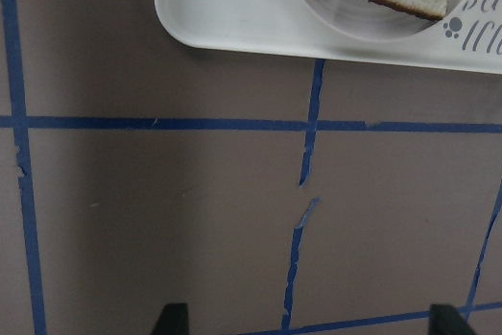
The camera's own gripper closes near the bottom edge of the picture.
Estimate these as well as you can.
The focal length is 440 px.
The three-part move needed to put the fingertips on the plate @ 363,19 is 0.065m right, 0.152m up and 0.243m forward.
